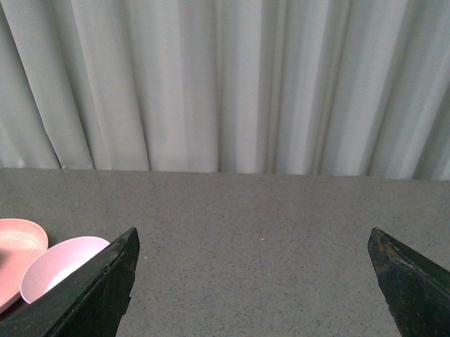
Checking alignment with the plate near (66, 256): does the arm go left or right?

Left.

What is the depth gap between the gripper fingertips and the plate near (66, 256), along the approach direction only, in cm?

22.9 cm.

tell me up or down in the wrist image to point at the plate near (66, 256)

Down.

